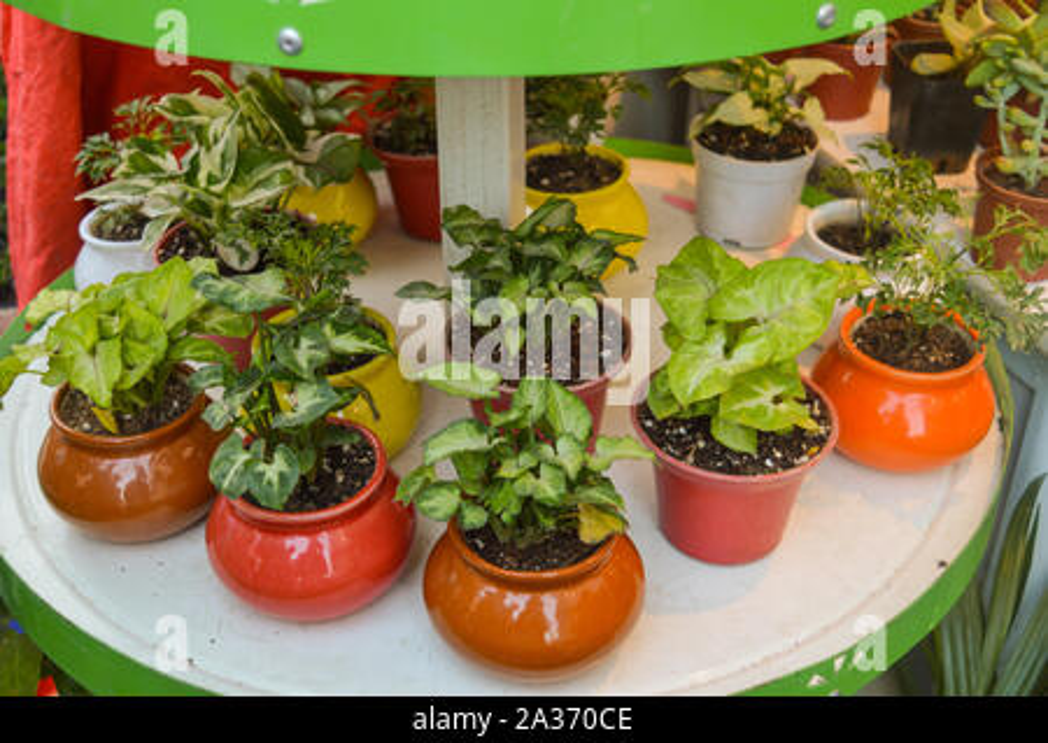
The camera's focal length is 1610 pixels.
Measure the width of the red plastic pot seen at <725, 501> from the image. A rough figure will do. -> 13 centimeters
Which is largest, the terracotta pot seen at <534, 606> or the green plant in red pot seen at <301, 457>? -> The green plant in red pot
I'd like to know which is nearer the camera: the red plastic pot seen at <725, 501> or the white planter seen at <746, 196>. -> The red plastic pot
